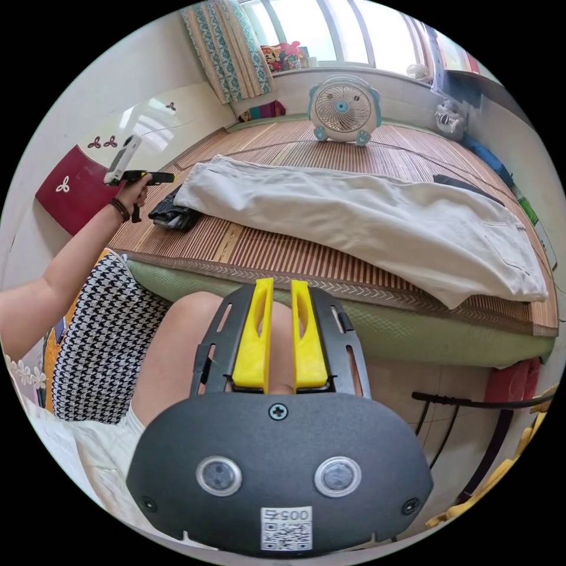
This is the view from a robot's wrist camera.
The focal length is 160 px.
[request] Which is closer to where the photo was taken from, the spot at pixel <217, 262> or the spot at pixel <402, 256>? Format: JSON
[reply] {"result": "spot at pixel <402, 256>"}
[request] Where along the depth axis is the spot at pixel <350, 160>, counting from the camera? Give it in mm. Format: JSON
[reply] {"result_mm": 496}
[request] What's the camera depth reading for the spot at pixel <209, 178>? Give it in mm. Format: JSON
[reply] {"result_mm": 473}
